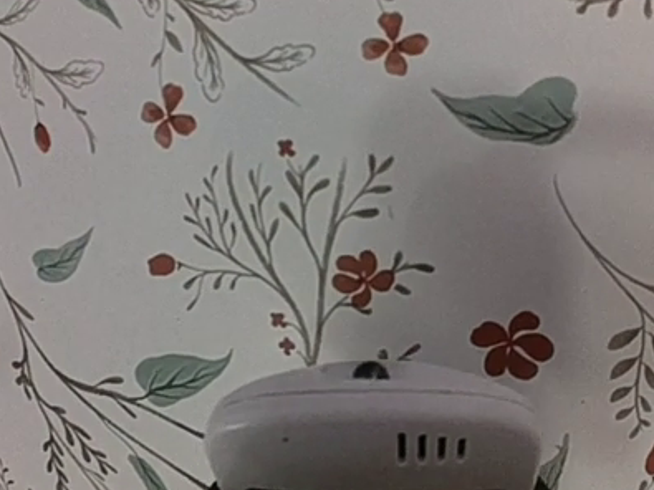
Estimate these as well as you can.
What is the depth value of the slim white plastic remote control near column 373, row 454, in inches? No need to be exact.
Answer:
3 in
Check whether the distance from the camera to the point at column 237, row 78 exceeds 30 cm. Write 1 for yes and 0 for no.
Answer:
0
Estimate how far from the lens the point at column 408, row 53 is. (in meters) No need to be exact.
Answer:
0.11 m
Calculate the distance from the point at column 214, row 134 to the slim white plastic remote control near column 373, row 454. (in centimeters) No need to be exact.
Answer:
8 cm
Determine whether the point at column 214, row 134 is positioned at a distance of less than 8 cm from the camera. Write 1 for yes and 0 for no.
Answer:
0
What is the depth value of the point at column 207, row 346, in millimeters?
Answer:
137 mm
